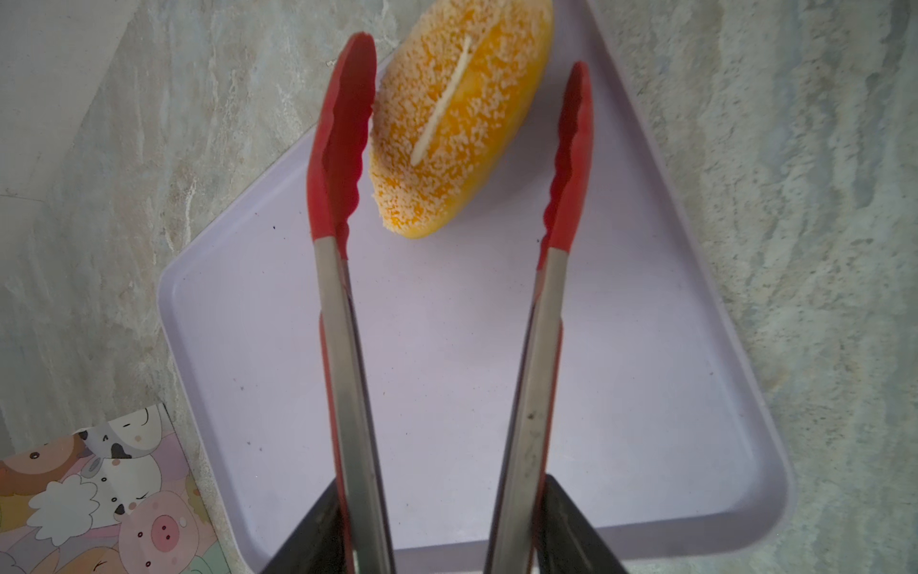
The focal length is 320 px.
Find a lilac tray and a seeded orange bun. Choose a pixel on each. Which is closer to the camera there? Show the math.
Lilac tray: at (667, 457), depth ≈ 15.1 cm
Seeded orange bun: at (464, 72), depth ≈ 11.0 cm
Compare the depths: 11.0 < 15.1
Answer: seeded orange bun
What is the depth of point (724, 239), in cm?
13.6
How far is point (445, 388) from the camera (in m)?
0.195
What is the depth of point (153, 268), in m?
0.316
